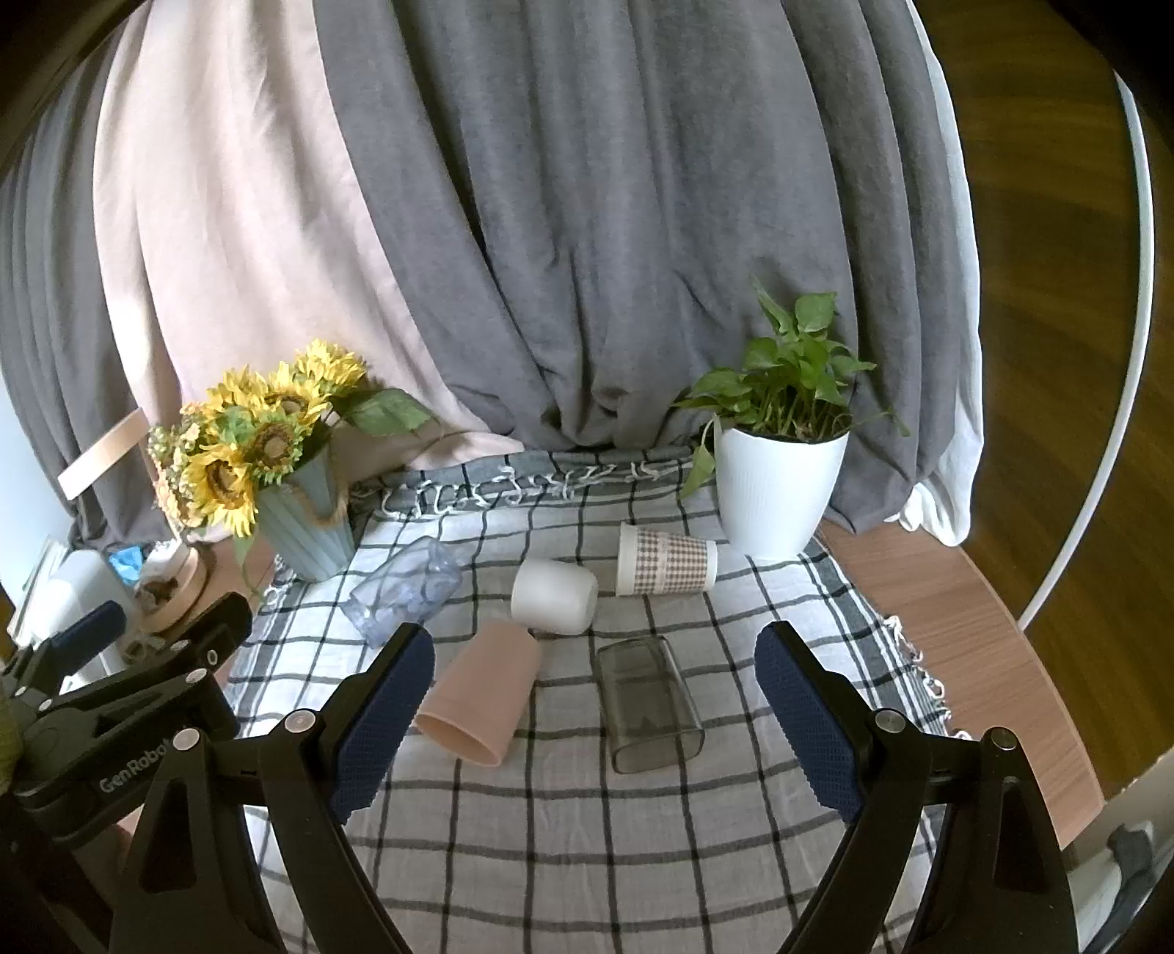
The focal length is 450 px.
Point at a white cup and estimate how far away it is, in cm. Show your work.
Position in the image: (553, 595)
Endpoints: (511, 592), (596, 602)
Size in pixels = √((596 − 511)² + (602 − 592)²) = 86 px
Real size ≈ 7.6 cm
Depth = focal length × real size / size in pixels = 450 × 7.6 / 86 = 39.8 cm
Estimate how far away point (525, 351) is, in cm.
50.9
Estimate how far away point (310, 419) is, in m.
0.378
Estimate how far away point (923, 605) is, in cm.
38.3
